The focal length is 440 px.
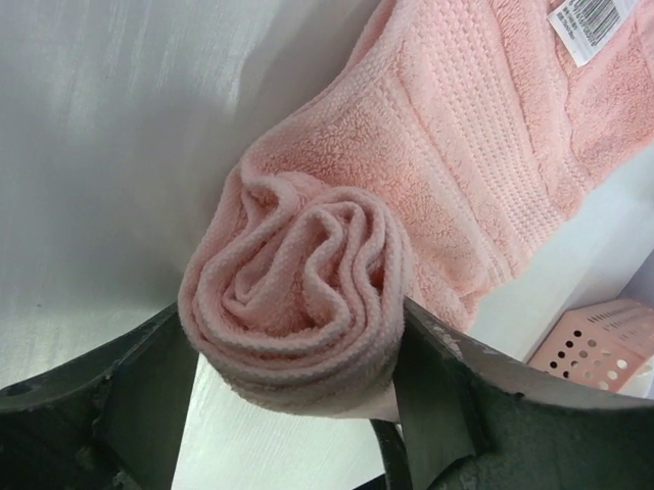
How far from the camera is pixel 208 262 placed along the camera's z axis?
112 millimetres

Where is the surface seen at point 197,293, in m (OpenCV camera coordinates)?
(-0.033, 0.012, 0.109)

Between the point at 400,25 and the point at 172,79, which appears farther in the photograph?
the point at 400,25

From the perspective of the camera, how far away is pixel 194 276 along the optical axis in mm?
114

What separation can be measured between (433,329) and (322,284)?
0.029 m

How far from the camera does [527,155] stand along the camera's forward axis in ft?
0.665

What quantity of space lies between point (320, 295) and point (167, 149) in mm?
55

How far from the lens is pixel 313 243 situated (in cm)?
11.4

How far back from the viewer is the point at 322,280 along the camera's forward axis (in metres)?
0.109

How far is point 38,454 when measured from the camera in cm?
5.3

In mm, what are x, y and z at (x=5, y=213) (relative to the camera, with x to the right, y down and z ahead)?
(-74, -7, 96)

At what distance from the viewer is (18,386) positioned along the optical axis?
7.3cm

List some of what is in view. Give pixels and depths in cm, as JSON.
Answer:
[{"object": "barcode label", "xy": [590, 22], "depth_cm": 18.1}, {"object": "pink roll", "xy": [297, 291], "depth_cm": 11.1}]

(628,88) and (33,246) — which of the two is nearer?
(33,246)

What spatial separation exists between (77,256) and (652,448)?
0.120m

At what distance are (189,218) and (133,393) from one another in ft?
0.190

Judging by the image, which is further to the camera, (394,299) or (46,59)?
(394,299)

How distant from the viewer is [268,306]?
108 millimetres
